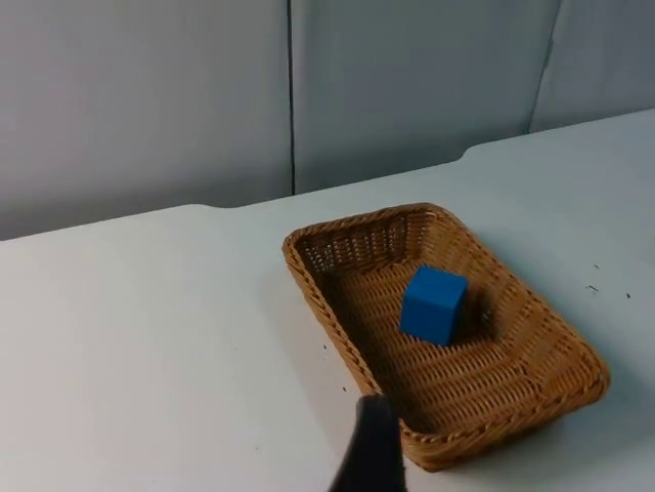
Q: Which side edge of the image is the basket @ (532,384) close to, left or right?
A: right
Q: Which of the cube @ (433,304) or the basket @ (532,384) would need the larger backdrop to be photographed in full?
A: the basket
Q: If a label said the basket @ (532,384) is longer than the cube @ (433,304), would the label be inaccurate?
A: no
